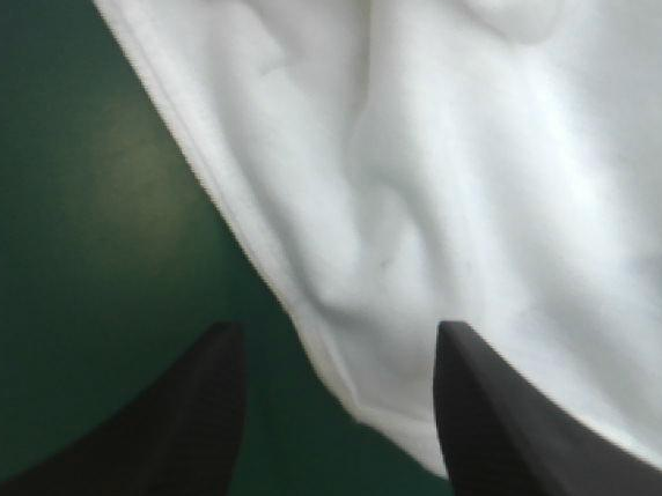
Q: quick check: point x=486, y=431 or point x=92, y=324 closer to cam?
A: That would be point x=486, y=431.
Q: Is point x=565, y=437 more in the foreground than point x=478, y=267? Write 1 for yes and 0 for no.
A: 1
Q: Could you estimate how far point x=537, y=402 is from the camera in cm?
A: It's 8.6 centimetres away.
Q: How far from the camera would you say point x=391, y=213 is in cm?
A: That's 13.8 centimetres.
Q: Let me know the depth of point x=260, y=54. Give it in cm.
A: Its depth is about 12.9 centimetres.
